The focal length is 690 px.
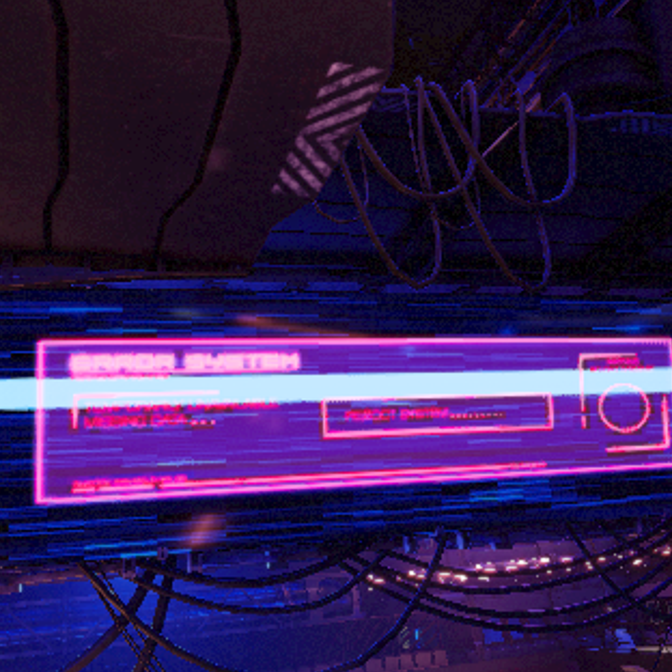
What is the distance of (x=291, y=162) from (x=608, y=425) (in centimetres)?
1166

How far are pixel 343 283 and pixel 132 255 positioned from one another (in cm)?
747

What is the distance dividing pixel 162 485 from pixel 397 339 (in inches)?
193

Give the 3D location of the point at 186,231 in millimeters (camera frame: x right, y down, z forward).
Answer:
(-1188, -823, 5249)

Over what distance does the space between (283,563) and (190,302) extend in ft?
18.5

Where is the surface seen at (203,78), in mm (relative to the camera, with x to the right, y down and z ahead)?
(-747, -1434, 3709)

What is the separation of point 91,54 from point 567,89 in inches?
797

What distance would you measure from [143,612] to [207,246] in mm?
28274

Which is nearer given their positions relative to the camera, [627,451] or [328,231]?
[328,231]

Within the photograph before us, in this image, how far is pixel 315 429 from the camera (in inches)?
478

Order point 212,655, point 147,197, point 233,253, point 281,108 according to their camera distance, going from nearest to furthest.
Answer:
point 281,108 < point 147,197 < point 233,253 < point 212,655

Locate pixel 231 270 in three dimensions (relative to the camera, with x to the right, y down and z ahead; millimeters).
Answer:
(-911, -566, 5765)

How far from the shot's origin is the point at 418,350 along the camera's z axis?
1296 cm

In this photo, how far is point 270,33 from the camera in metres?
3.47

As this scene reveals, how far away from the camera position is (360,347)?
12538 millimetres

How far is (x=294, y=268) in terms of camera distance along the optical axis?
40.9 ft

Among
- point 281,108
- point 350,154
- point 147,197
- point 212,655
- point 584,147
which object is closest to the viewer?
point 281,108

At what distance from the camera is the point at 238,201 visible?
4916mm

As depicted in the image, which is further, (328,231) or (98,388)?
(328,231)

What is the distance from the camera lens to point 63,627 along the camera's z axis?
28363 mm

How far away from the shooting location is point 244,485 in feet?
38.1

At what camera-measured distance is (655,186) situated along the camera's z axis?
12.3 meters

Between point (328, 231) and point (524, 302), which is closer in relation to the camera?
point (328, 231)
